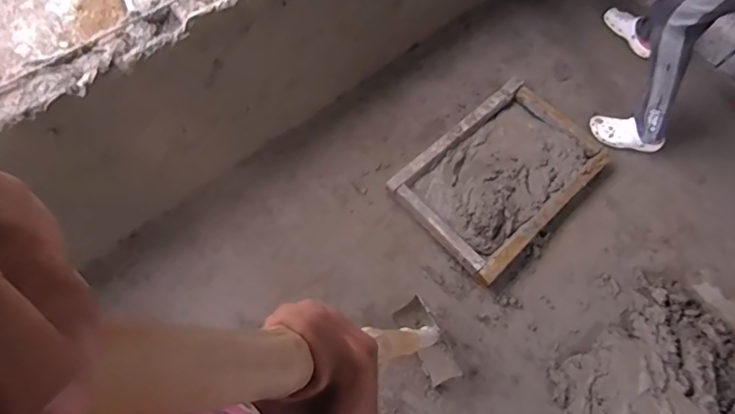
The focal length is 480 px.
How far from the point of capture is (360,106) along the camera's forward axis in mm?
1787

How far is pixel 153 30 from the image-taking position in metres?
1.07

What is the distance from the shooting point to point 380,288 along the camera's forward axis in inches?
59.37

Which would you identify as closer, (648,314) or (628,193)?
(648,314)

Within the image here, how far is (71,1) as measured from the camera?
7.282ft

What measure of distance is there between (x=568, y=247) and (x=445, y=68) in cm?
83.7

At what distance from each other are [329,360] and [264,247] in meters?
1.27

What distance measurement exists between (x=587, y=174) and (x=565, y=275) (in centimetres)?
37.5

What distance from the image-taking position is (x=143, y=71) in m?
1.06

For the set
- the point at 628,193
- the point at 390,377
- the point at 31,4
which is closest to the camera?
the point at 390,377

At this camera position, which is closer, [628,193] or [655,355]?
[655,355]

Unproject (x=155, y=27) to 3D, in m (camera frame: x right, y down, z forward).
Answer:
(-0.475, -0.402, 1.073)

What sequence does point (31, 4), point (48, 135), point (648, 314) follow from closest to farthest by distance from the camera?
point (48, 135), point (648, 314), point (31, 4)

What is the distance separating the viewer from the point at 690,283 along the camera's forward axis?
1663 millimetres

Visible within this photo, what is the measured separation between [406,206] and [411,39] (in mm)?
722

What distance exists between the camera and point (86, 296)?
0.13 meters

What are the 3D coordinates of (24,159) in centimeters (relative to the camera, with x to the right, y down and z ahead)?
(-71.7, -10.0, 100.2)

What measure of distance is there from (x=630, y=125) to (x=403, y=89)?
86.5 centimetres

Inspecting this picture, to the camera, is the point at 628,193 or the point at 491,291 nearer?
the point at 491,291

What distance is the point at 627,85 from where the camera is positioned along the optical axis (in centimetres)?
191.4

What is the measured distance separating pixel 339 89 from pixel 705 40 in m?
1.54

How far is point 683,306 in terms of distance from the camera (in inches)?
61.76

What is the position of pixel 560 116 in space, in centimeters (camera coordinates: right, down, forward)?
(73.2, -34.2, 181.3)
